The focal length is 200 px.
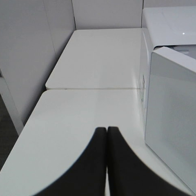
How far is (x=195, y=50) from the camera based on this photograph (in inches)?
14.02

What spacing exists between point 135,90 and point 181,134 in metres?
0.31

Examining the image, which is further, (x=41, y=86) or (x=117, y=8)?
(x=117, y=8)

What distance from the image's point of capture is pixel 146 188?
0.06 metres

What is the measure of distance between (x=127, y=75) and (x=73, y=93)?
0.21 meters

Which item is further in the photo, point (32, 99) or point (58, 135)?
point (32, 99)

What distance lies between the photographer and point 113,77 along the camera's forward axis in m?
0.72

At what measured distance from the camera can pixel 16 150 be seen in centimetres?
51.7

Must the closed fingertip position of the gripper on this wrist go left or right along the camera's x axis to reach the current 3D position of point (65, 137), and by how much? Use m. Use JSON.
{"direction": "left", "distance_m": 0.088}

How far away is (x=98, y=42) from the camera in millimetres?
972

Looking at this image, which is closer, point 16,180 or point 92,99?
point 16,180

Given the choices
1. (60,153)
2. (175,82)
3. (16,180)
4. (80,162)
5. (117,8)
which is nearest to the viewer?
(80,162)

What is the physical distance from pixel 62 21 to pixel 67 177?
97.4cm

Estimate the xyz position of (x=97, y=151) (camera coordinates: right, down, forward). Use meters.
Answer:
(0.000, 0.023, 0.090)

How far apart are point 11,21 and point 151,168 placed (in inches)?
19.90

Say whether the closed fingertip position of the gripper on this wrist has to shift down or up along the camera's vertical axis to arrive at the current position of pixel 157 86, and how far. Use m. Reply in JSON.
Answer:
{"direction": "up", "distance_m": 0.049}

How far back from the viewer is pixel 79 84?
712 mm

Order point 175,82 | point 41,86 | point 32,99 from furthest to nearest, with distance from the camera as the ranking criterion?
1. point 41,86
2. point 32,99
3. point 175,82

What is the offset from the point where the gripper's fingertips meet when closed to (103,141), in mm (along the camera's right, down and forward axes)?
(-2, -5, -23)

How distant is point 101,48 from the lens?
92.1 centimetres

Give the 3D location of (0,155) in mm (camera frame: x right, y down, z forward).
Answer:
(-622, 369, 1349)

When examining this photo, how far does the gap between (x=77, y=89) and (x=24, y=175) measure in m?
0.32

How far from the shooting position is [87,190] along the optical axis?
6.2 cm

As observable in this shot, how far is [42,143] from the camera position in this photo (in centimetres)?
52.3

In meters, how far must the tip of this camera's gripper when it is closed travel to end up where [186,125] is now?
0.26

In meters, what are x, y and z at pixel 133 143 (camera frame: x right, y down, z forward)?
(0.086, 0.109, 0.490)

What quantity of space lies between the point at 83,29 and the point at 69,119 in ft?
2.32
